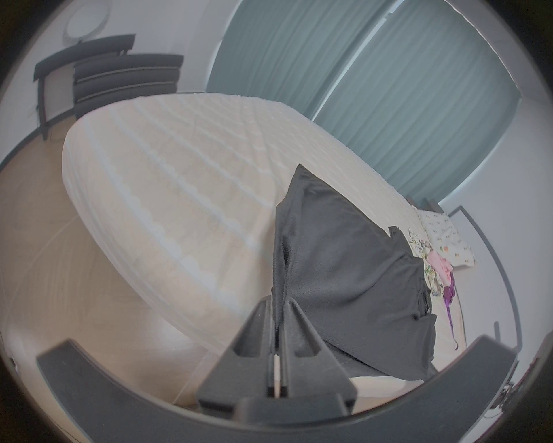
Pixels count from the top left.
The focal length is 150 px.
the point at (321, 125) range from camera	139.4 cm
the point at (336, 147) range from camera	85.7 cm
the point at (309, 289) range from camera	18.4 cm
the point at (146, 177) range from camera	17.6 cm
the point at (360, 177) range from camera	69.6 cm
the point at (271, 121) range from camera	58.3 cm
